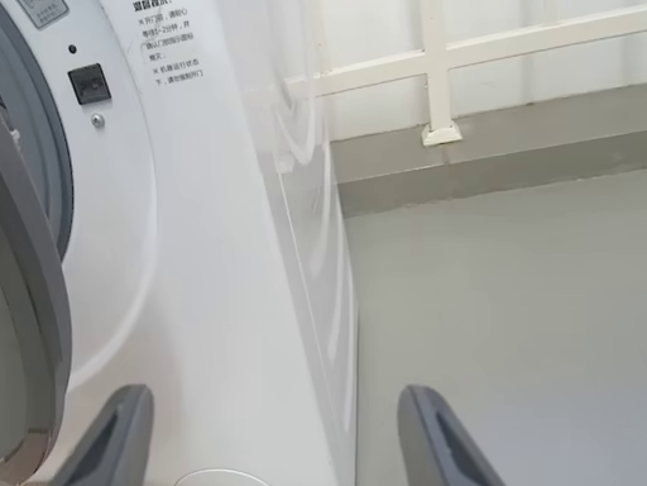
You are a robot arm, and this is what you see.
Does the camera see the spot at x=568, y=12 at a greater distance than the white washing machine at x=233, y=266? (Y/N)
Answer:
Y
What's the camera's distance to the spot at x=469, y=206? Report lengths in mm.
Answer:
~1111 mm
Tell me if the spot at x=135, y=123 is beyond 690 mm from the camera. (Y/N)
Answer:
N
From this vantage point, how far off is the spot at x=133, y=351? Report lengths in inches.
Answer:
~18 in
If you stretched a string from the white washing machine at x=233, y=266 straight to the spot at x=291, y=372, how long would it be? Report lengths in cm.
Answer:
~10 cm
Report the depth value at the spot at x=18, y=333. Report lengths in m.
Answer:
~0.28 m
